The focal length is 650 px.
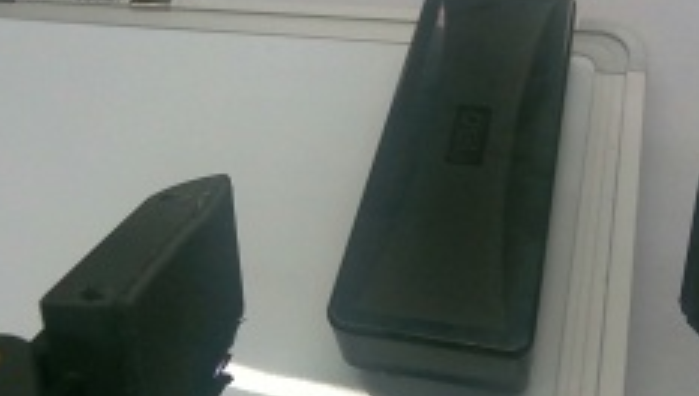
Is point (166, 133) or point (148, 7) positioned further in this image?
point (148, 7)

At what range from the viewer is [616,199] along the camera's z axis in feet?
0.629

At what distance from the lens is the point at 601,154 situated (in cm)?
20.2

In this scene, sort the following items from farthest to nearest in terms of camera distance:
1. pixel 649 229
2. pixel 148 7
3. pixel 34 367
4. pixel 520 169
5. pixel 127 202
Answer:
pixel 148 7, pixel 127 202, pixel 649 229, pixel 520 169, pixel 34 367

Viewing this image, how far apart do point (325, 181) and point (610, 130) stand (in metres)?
0.095

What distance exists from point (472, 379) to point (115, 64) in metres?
0.199

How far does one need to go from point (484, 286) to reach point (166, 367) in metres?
0.092

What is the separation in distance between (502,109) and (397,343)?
2.93 inches

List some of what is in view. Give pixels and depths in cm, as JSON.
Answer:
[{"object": "eraser", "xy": [460, 184], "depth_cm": 17.1}]

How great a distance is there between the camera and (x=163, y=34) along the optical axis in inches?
11.02

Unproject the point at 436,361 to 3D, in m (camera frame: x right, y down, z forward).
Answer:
(0.021, 0.039, 0.152)

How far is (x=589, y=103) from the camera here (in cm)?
21.3

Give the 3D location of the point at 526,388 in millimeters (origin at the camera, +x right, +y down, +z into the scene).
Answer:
(47, 51, 168)

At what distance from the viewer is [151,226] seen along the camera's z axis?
0.285ft

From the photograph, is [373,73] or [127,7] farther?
[127,7]

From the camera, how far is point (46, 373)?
0.072 meters

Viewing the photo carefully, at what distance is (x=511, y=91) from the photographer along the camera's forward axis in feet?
0.610

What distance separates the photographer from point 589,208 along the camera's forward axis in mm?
192
